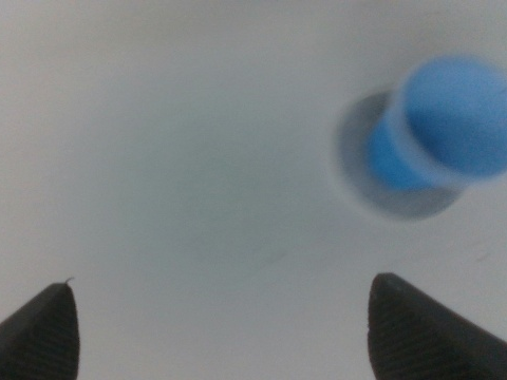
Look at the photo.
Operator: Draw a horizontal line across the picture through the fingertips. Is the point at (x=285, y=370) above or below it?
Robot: In the picture, the point at (x=285, y=370) is below the fingertips.
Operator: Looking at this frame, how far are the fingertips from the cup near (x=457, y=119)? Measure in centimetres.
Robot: Straight-line range from the fingertips to the cup near (x=457, y=119): 22.3 cm.
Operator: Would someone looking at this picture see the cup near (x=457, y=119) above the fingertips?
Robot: Yes.
